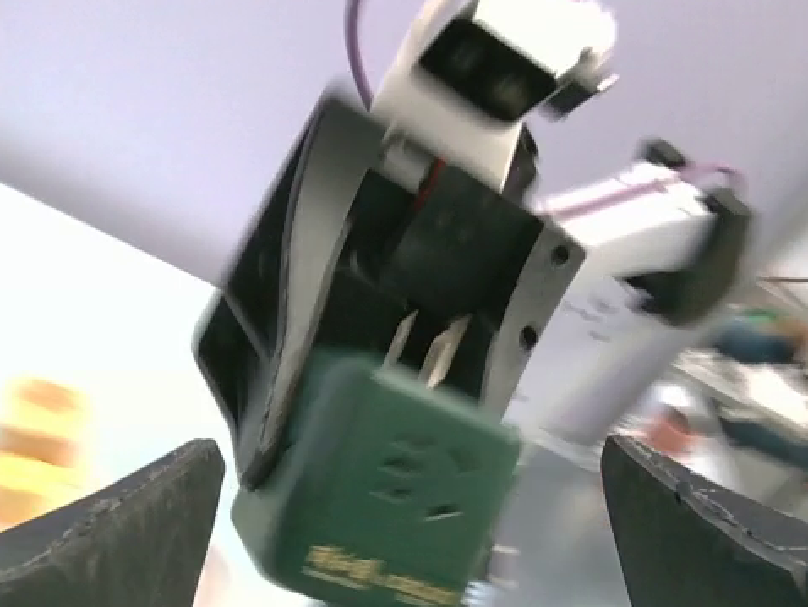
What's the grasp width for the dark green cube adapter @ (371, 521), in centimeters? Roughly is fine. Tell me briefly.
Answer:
About 6 centimetres, judging by the image.
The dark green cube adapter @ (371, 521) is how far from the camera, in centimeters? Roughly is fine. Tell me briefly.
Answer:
16 centimetres from the camera.
